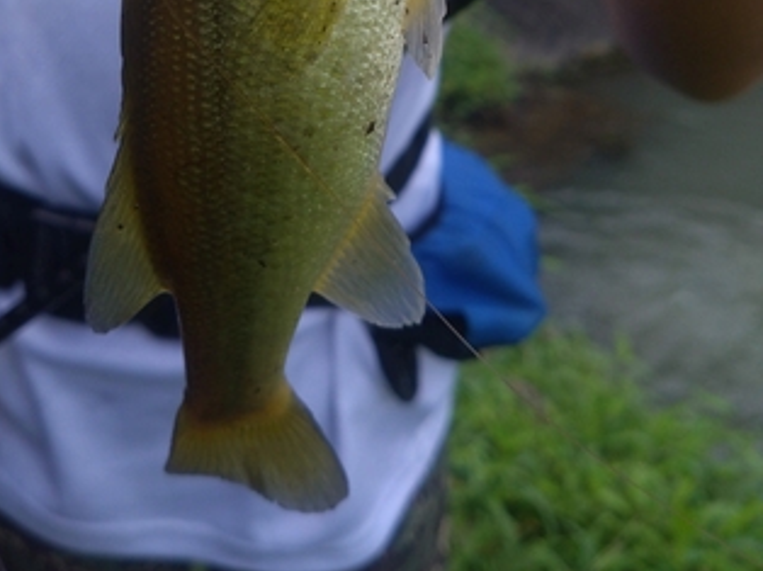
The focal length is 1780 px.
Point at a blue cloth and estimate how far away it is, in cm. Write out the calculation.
Pixel: (482, 253)
Endpoints: (455, 144), (501, 343)
Size in the image = sqrt((501 - 455)**2 + (343 - 144)**2) = 204 px
Physical size ~ 9.2 cm
Depth = focal length * physical size / size in the image = 1780 * 9.2 / 204 = 80.3 cm
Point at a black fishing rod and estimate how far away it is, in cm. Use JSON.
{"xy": [74, 273], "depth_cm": 71.5}
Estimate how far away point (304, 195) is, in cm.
54.5
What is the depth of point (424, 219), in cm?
79.4
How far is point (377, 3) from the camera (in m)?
0.53
